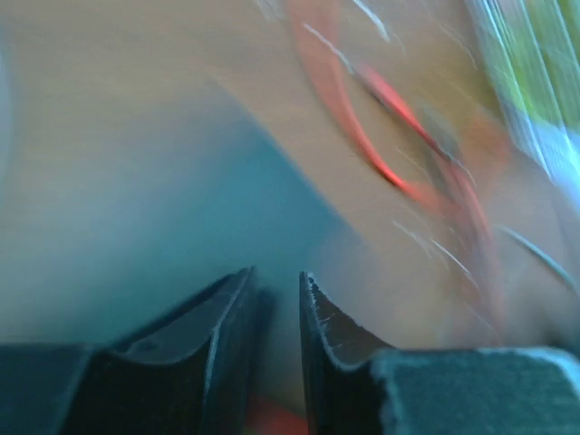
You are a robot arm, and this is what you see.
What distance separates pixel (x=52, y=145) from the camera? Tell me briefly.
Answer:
Around 138 mm.
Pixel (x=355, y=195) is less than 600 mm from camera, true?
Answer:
yes
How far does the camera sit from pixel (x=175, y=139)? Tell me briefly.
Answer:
170 mm, roughly.
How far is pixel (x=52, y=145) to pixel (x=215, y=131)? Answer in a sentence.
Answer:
I'd say 73 mm.
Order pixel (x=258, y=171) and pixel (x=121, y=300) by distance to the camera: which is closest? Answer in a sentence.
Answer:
Pixel (x=121, y=300) is the nearer one.
